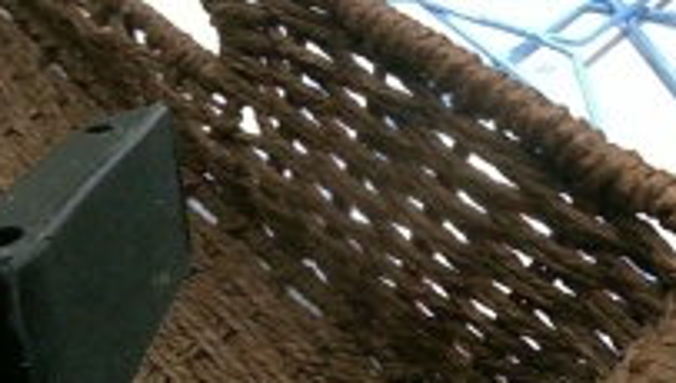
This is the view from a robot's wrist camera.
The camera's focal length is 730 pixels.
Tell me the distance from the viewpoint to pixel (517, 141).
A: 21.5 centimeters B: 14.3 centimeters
B: 14.3 centimeters
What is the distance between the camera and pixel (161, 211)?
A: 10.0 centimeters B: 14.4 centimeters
A: 10.0 centimeters
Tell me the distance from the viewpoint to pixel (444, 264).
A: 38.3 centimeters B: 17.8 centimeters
B: 17.8 centimeters
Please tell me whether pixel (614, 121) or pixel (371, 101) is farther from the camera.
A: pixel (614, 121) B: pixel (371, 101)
A: pixel (614, 121)
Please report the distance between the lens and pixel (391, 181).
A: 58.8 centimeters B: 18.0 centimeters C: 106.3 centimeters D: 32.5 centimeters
B: 18.0 centimeters
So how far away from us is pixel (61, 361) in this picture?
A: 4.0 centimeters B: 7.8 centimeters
B: 7.8 centimeters
